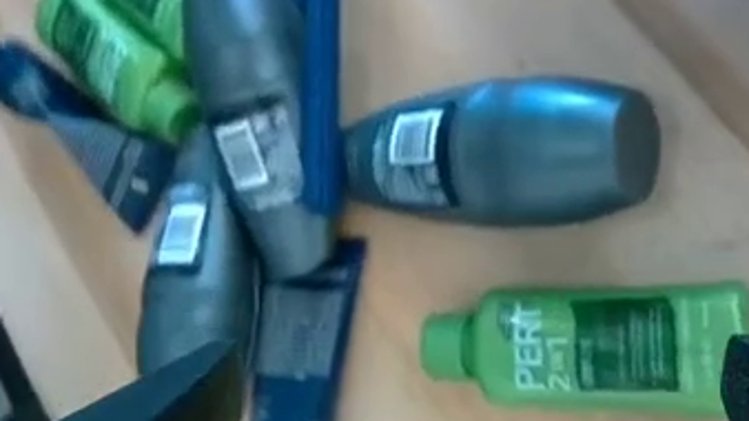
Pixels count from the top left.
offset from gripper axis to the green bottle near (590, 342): right: 3.4 cm, down: 3.9 cm
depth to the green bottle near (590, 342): 20.5 cm
